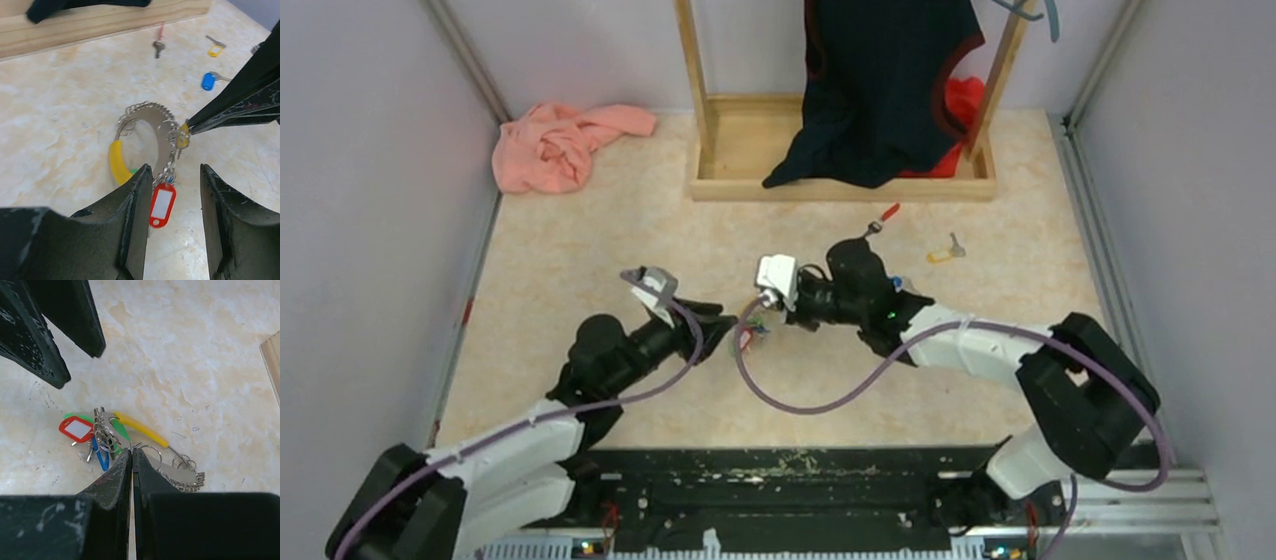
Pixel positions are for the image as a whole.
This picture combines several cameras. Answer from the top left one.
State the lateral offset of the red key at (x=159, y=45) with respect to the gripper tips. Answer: The lateral move that lines the hand up with the red key at (x=159, y=45) is 3.6 centimeters to the left.
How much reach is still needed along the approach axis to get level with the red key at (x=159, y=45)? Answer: The forward distance from the fingertips along the gripper's axis to the red key at (x=159, y=45) is 35.0 centimeters.
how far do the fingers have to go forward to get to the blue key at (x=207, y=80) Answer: The forward offset of the blue key at (x=207, y=80) from the gripper's fingertips along the gripper's axis is 27.6 centimeters.
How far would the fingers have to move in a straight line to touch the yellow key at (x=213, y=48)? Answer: Distance from the fingertips to the yellow key at (x=213, y=48): 42.5 centimeters.
